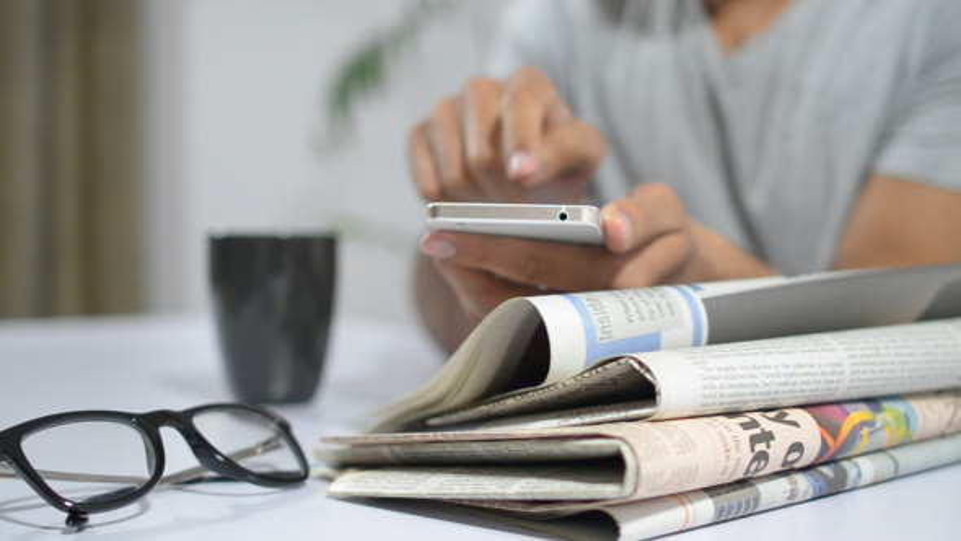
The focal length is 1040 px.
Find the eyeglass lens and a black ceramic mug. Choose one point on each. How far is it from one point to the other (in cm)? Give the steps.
Eyeglass lens: pixel (90, 458), depth ≈ 40.0 cm
Black ceramic mug: pixel (272, 312), depth ≈ 59.1 cm
Gap across the image ≈ 5.8 cm
Depth gap = 59.1 - 40.0 = 19.1 cm
Distance = √(gap across the image² + depth gap²) = √(5.8² + 19.1²) = 20.0 cm
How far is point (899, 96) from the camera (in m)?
0.811
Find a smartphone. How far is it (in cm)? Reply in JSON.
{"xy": [520, 220], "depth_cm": 41.1}
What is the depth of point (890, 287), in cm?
47.7
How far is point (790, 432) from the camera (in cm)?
39.8
